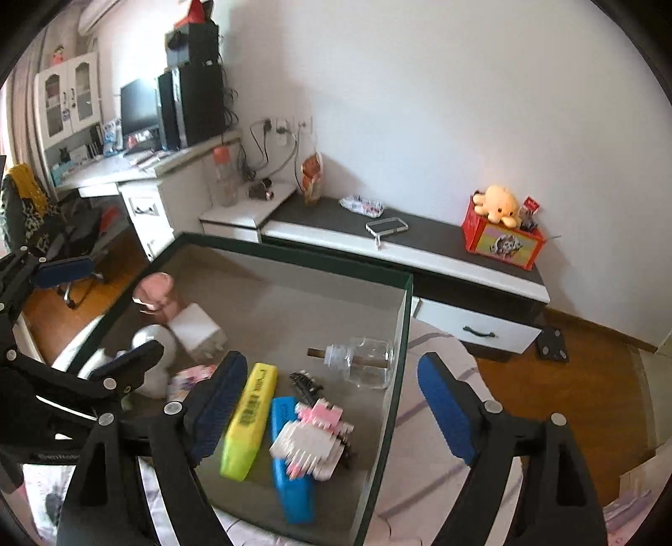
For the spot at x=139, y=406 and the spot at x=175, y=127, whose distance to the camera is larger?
The spot at x=175, y=127.

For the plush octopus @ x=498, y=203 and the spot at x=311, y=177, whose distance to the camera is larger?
The spot at x=311, y=177.

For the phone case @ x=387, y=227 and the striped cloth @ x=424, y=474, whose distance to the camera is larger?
The phone case.

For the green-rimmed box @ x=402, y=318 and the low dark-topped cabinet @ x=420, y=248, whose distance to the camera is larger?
The low dark-topped cabinet.

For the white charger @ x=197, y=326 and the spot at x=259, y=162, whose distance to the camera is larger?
The spot at x=259, y=162.

